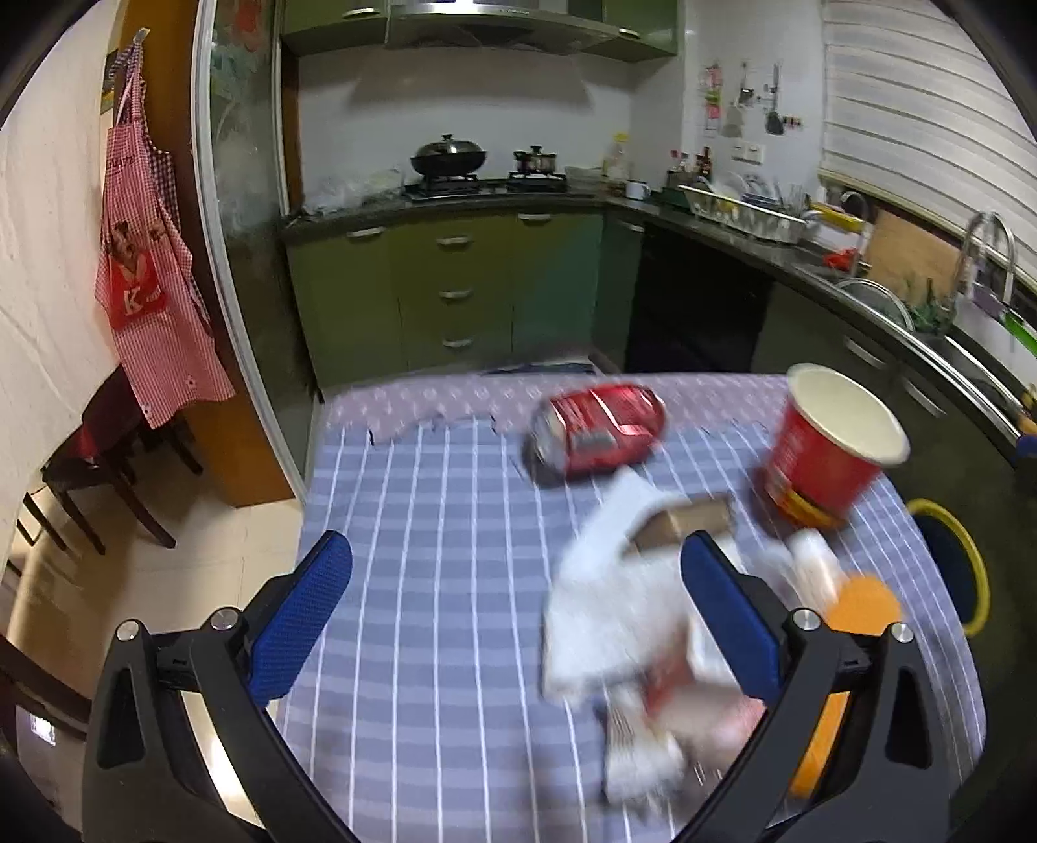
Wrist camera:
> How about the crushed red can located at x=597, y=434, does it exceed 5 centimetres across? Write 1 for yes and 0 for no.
1
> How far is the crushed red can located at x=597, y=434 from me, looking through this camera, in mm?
316 millimetres
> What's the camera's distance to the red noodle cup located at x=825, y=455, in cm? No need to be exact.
24 centimetres
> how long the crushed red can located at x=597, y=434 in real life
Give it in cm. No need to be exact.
14 centimetres
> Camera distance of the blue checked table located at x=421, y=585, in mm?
261 millimetres
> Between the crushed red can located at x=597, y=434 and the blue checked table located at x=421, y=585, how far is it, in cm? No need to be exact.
18 centimetres
